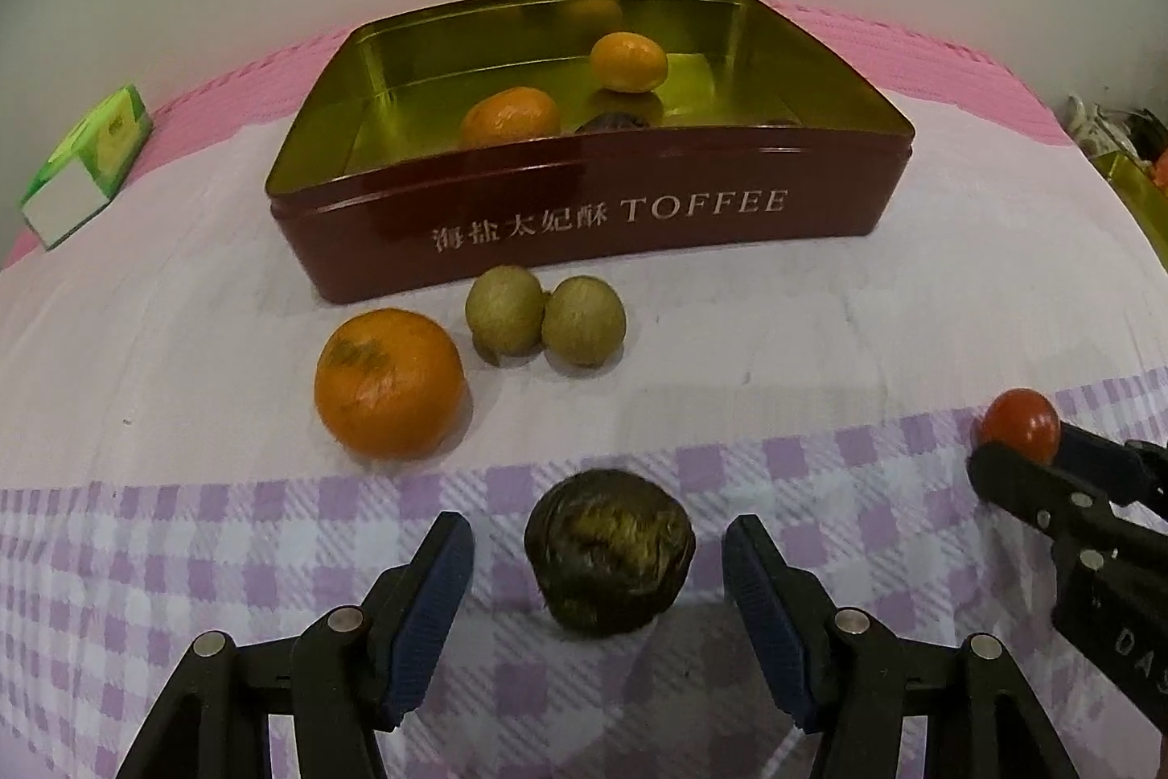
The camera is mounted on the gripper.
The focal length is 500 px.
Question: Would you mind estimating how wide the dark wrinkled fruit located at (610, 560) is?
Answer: ~37 mm.

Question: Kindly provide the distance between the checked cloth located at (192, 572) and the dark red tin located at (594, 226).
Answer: ~177 mm.

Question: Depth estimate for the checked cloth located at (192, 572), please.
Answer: ~113 mm.

